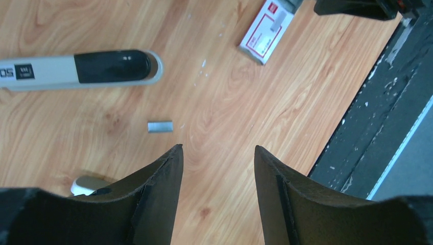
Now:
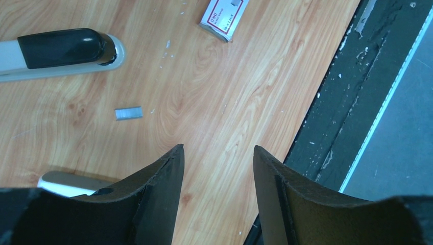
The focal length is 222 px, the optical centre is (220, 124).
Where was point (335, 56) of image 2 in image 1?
[363, 85]
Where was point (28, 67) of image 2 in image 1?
[80, 81]
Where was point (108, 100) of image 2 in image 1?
[142, 113]
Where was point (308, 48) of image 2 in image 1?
[337, 75]
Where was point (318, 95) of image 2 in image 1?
[343, 121]
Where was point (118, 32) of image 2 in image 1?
[159, 49]
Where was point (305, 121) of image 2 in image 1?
[328, 146]
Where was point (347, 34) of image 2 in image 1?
[377, 64]
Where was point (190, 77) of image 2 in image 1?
[221, 96]
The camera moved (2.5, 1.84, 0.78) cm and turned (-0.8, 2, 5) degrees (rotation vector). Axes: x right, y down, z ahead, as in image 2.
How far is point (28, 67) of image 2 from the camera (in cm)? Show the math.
Match in image 1: (80, 81)
Lens distortion: small
Corrected for the turn = (80, 81) rotated by (0.8, -2, -5) degrees = (65, 90)
Shift in x = 65 − 28 = 37 px
Pixels from centre = 65 − 220 = -155 px
Depth = (focal length × move right − pixels from centre × move ahead) ÷ shift = (222 × 2.5 − (-155) × 0.78) ÷ 37 = (555 − (-120.9)) ÷ 37 = 675.9 ÷ 37 = 18.3 cm
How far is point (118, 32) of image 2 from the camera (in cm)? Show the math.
Match in image 1: (159, 49)
Lens distortion: small
Corrected for the turn = (159, 49) rotated by (0.8, -2, -5) degrees = (144, 51)
Shift in x = 144 − 118 = 26 px
Pixels from centre = 144 − 220 = -76 px
Depth = (focal length × move right − pixels from centre × move ahead) ÷ shift = (222 × 2.5 − (-76) × 0.78) ÷ 26 = (555 − (-59.28)) ÷ 26 = 614.28 ÷ 26 = 23.6 cm
